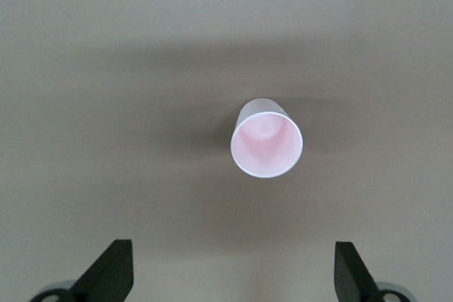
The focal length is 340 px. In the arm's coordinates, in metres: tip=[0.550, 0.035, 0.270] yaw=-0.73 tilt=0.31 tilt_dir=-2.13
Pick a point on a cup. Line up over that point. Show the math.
Cup: at (267, 141)
Where the gripper would land: (235, 83)
Offset right in the image ≈ 0.037 m
Offset up in the image ≈ -0.074 m
Image right, in the arm's axes = (cos(yaw), sin(yaw)) = (cos(-0.73), sin(-0.73)) = (0.745, -0.667)
Image up, in the arm's axes = (-sin(yaw), cos(yaw)) = (0.667, 0.745)
Move = offset right * image right + offset up * image up = 0.037 * (0.745, -0.667) + (-0.074) * (0.667, 0.745) = (-0.022, -0.080) m
New position = tip + move = (0.550, 0.035) + (-0.022, -0.080) = (0.528, -0.045) m
Length of the move = sqrt((-0.022)^2 + (-0.080)^2) = 0.083 m
Lined up before moving (within 0.02 m)? 0.083 >= 0.02, so no
